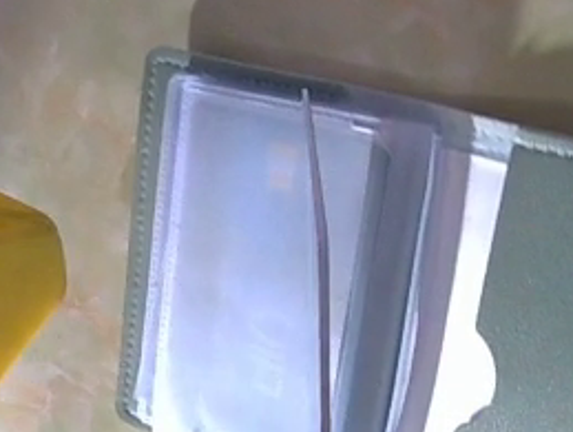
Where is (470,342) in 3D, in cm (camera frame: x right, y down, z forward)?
(3.7, 2.6, 17.4)

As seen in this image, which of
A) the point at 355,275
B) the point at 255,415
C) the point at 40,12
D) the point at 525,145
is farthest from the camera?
the point at 40,12

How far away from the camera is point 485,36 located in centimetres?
17.2

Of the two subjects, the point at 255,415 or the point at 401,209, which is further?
the point at 255,415

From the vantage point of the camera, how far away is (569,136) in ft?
0.540

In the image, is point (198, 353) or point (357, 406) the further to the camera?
point (198, 353)

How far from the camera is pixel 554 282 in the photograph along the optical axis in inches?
6.36

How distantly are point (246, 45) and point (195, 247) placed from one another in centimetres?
5.1

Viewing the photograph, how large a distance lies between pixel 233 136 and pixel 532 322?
79 millimetres

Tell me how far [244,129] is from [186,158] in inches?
0.80

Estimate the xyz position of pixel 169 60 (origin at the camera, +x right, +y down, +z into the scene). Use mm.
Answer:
(-30, -40, 221)

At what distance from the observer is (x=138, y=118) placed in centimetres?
23.7

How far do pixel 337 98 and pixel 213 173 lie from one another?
35 millimetres

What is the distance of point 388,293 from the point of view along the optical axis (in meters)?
0.183

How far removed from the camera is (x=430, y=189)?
0.175 m

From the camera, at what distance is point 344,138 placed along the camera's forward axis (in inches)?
7.15

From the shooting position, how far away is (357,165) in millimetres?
181

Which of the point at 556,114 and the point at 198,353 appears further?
the point at 198,353

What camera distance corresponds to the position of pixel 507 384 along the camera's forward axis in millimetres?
170

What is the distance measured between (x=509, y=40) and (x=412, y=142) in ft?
0.091

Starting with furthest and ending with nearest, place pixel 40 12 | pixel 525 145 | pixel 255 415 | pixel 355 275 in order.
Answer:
1. pixel 40 12
2. pixel 255 415
3. pixel 355 275
4. pixel 525 145

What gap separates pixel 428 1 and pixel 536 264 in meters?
0.059

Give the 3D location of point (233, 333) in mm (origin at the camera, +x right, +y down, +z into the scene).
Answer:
(-13, 28, 207)
